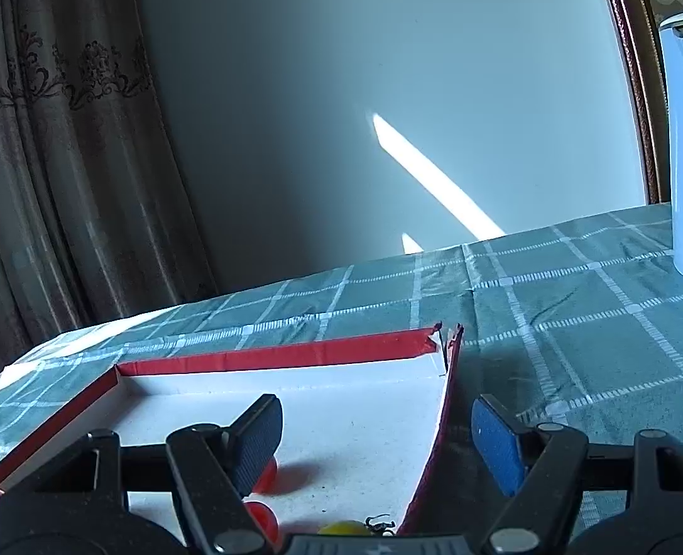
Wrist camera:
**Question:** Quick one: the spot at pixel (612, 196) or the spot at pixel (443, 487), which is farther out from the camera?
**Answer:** spot at pixel (612, 196)

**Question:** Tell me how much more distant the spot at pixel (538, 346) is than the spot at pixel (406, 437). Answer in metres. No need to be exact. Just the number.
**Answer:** 0.05

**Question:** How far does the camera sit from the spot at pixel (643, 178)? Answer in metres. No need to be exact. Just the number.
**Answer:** 0.76

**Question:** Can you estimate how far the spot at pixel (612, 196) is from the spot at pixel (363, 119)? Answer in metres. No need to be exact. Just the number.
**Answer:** 0.59

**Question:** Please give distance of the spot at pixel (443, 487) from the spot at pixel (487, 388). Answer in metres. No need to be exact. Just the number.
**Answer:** 0.09

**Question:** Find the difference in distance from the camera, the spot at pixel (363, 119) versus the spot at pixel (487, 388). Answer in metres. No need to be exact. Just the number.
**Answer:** 0.79

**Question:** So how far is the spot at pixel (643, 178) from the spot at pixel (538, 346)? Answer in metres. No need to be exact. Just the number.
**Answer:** 0.67

